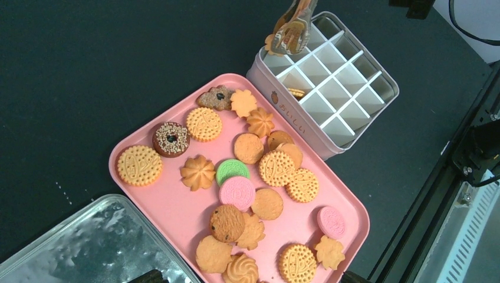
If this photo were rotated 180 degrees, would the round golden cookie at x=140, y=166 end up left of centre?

no

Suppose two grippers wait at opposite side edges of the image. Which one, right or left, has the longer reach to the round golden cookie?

right

